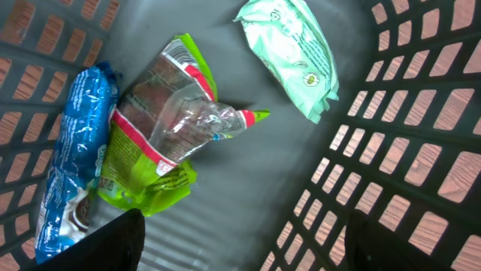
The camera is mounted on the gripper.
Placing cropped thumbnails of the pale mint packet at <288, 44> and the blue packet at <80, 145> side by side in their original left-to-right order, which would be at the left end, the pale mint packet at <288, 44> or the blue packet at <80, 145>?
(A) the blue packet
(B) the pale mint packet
A
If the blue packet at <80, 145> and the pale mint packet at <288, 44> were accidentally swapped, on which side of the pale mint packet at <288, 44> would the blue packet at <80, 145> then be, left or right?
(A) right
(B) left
A
